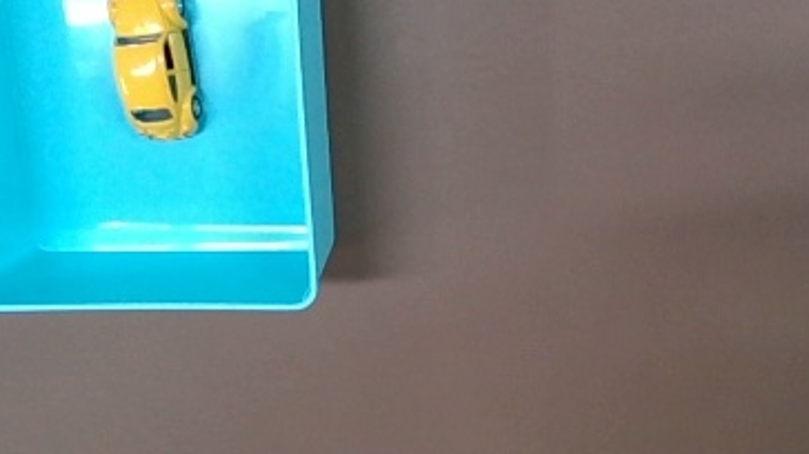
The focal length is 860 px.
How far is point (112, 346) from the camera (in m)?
0.640
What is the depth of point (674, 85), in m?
0.600
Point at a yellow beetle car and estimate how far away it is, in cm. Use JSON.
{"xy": [156, 83], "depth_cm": 56.4}
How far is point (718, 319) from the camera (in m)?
0.641
